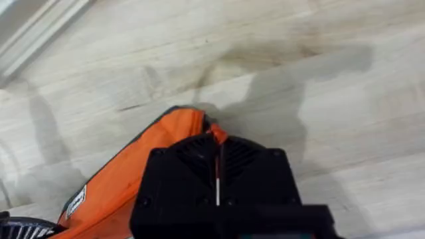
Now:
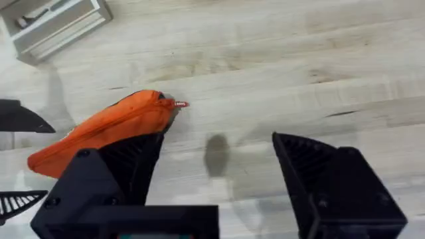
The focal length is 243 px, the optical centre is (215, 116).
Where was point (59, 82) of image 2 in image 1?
[46, 108]
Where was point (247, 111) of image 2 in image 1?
[337, 119]
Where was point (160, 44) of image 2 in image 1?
[184, 29]
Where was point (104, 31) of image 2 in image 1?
[92, 19]
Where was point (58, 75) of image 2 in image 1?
[41, 97]
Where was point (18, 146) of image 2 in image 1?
[17, 204]
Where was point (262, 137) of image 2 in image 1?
[364, 156]
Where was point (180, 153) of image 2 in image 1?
hidden
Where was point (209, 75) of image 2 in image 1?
[270, 70]
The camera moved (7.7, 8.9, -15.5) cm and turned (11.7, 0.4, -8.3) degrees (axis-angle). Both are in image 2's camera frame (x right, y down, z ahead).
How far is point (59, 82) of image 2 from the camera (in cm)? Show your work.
Same point in image 1: (46, 108)
Lens distortion: small
Corrected for the turn = (46, 108) rotated by (-11.7, -0.4, 8.3) degrees = (42, 133)
Disparity in y = 133 − 82 = 51 px
Pixels from centre = 133 − 116 = 17 px
Depth = (focal length × move down − pixels from centre × move ahead) / disparity = (243 × 8.9 − 17 × (-15.5)) / 51 = (2162.7 − (-263.5)) / 51 = 2426.2 / 51 = 47.6 cm
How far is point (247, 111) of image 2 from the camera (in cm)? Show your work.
Same point in image 1: (337, 119)
Lens distortion: small
Corrected for the turn = (337, 119) rotated by (-11.7, -0.4, 8.3) degrees = (333, 187)
Disparity in x = 333 − 247 = 86 px
Pixels from centre = 333 − 215 = 118 px
Depth = (focal length × move right − pixels from centre × move ahead) / disparity = (243 × 7.7 − 118 × (-15.5)) / 86 = (1871.1 − (-1829)) / 86 = 3700.1 / 86 = 43.0 cm
